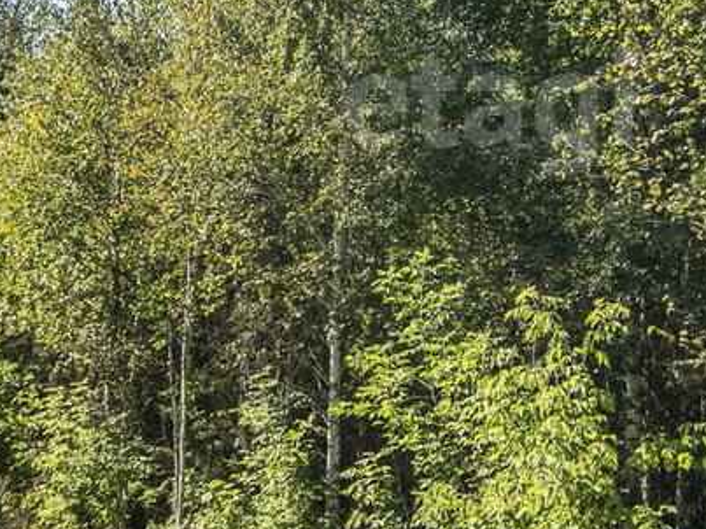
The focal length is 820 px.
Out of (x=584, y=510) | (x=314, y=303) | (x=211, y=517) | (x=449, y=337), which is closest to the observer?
(x=584, y=510)

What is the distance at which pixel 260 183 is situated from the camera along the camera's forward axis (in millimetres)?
14342

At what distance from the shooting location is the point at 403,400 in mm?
13393

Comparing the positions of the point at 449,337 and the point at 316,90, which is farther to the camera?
the point at 316,90

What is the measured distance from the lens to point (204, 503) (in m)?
14.2

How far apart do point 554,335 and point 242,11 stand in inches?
382

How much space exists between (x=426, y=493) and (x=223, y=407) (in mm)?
9593

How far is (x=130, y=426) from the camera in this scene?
1683 centimetres

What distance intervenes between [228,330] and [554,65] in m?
8.41

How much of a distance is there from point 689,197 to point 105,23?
1303 centimetres

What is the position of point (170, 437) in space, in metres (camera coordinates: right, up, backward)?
(-3.73, -3.61, -18.92)

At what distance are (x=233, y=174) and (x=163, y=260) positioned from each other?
2320 millimetres

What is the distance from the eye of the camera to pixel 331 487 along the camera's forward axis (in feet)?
42.7

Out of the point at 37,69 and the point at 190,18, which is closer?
the point at 190,18

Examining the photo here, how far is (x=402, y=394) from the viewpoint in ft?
40.0

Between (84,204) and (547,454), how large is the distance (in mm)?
10837

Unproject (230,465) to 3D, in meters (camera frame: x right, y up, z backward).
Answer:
(-2.09, -3.59, -15.95)

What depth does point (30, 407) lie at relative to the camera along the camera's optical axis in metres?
17.6

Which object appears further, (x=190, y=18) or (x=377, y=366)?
(x=190, y=18)

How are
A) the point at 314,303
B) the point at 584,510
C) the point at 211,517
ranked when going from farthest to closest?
1. the point at 314,303
2. the point at 211,517
3. the point at 584,510

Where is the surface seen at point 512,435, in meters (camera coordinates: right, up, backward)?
(1.55, -1.61, -7.81)

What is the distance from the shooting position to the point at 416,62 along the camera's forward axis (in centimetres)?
1552

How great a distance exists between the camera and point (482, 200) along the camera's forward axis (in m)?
15.4
